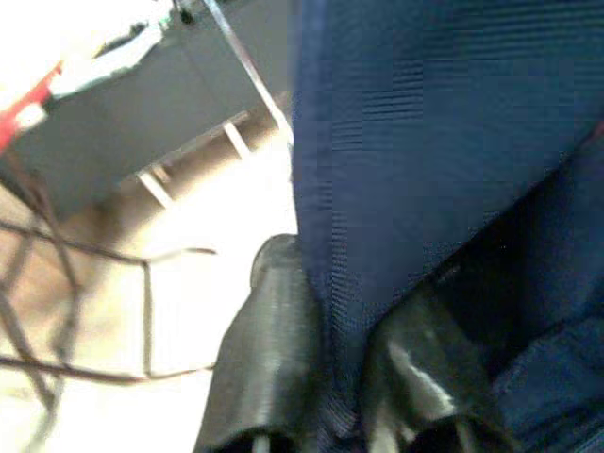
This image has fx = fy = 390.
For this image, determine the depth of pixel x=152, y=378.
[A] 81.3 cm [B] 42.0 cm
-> A
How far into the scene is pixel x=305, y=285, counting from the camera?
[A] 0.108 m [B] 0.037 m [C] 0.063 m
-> C
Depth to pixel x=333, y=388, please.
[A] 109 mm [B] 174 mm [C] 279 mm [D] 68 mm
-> D
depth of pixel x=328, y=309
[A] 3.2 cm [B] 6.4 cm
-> B
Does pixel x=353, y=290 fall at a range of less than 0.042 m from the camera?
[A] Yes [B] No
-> B
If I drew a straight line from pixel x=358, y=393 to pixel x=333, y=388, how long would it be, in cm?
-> 0.5 cm
